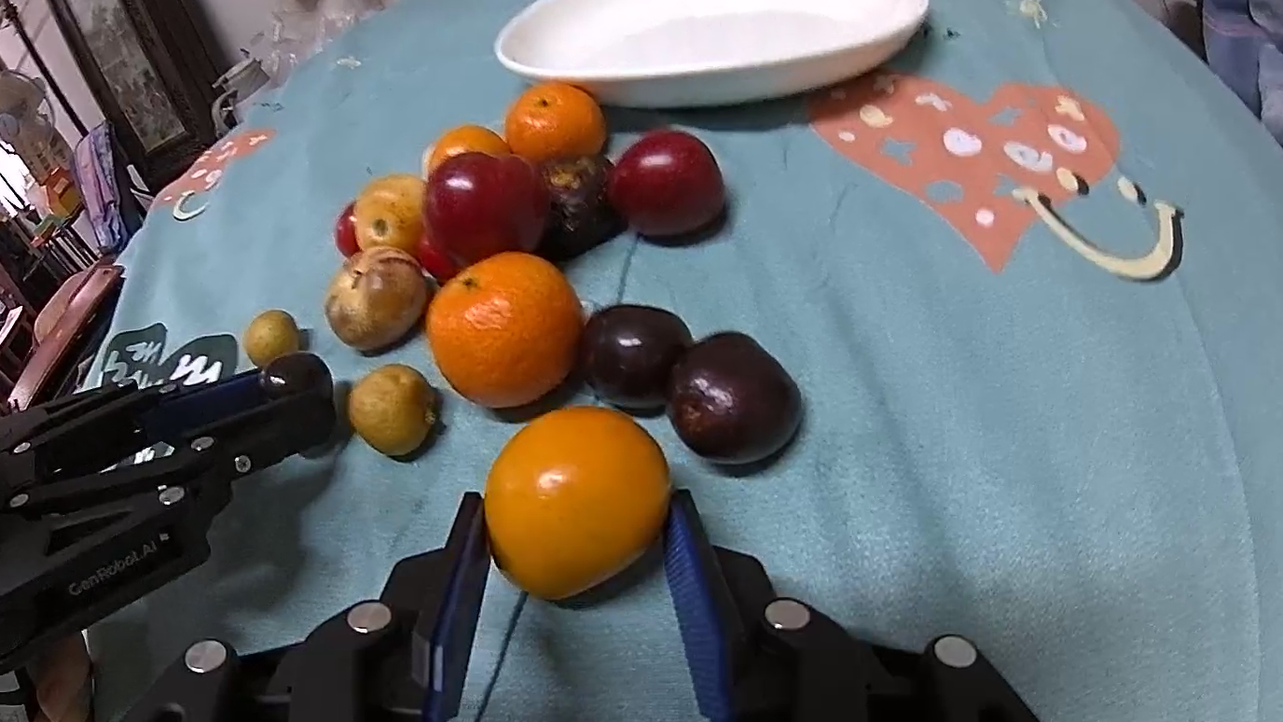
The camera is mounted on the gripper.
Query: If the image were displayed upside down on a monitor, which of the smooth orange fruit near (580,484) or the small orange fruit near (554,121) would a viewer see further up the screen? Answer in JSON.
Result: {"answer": "the smooth orange fruit"}
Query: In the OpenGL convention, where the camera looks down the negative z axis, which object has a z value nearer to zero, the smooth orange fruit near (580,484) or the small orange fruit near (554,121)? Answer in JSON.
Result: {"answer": "the smooth orange fruit"}
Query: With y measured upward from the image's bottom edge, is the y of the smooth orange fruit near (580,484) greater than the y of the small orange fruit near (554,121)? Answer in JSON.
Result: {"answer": "no"}
